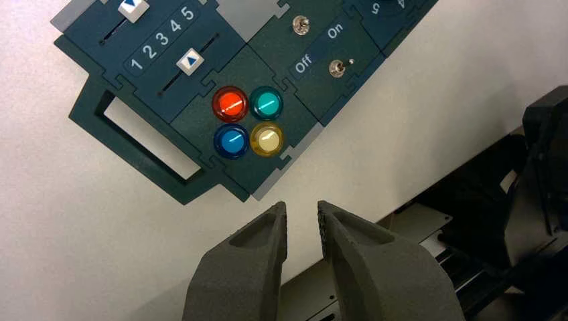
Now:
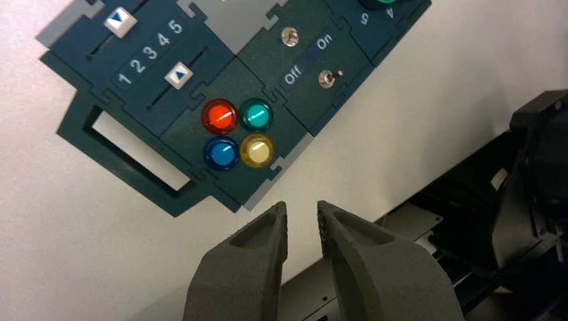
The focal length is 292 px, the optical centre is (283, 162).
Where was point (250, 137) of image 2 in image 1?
[260, 125]
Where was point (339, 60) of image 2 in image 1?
[349, 50]
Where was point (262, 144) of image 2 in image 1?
[272, 133]
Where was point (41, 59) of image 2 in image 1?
[55, 42]
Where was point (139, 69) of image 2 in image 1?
[151, 55]
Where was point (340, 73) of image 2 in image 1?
[351, 62]
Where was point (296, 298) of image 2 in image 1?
[303, 295]
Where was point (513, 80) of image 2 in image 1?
[525, 76]
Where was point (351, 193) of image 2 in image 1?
[359, 188]
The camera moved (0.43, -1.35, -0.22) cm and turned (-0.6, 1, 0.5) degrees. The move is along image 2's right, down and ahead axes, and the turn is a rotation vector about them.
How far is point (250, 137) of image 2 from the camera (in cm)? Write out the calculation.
Match in image 1: (260, 125)
Lens distortion: small
With the camera's turn undone = (260, 125) rotated by (0.6, -1, -0.5) degrees = (254, 122)
Parallax in y = 122 - 137 = -15 px
Pixels from centre = 122 - 162 = -40 px
Depth = (focal length * move down - pixels from centre * move ahead) / parallax = (292 * (-1.35) - (-40) * (-0.22)) / (-15) = (-394.2 - 8.8) / (-15) = -403 / (-15) = 26.9 cm
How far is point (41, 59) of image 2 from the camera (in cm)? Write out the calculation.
Match in image 1: (55, 42)
Lens distortion: small
With the camera's turn undone = (55, 42) rotated by (0.6, -1, -0.5) degrees = (45, 39)
Parallax in y = 39 - 59 = -20 px
Pixels from centre = 39 - 162 = -123 px
Depth = (focal length * move down - pixels from centre * move ahead) / parallax = (292 * (-1.35) - (-123) * (-0.22)) / (-20) = (-394.2 - 27.06) / (-20) = -421.26 / (-20) = 21.1 cm
